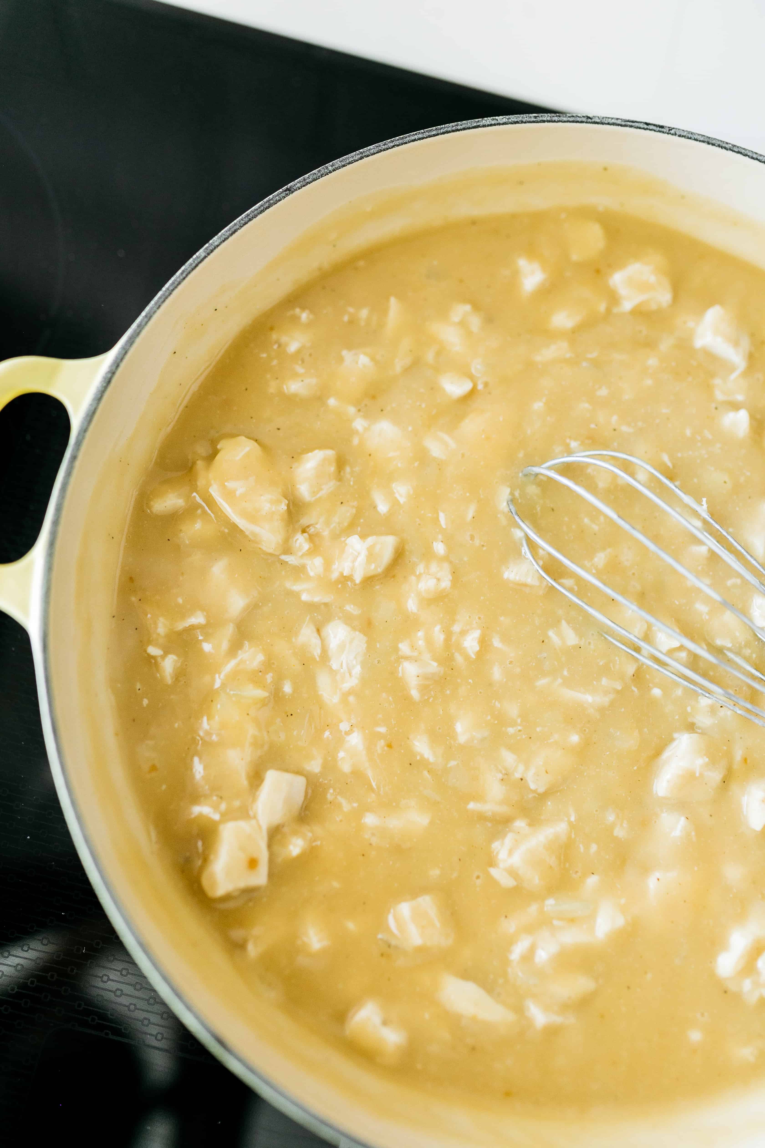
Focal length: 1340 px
At what distance from the camera does point 664,252 appear (inches)? -> 17 inches
How far from the camera would you say the chunk of chicken at 250,491 is (inches)? -> 15 inches
Can you tell how far point 742,735 is from the camera (inches)? -> 15 inches
Tell me how far it is between point 742,735 and the chunk of chicken at 250,491. (in inches) -> 6 inches
How far into the scene is point 322,864, counting from the camera (inches)? -> 15 inches
